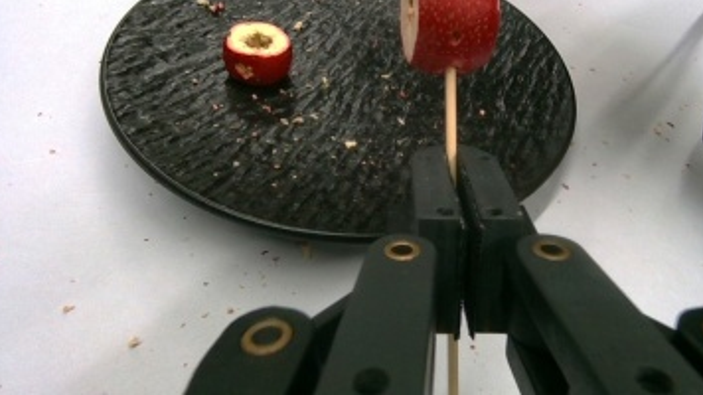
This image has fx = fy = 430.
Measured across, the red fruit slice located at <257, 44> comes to 0.03 meters.
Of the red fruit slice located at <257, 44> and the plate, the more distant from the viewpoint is the red fruit slice.
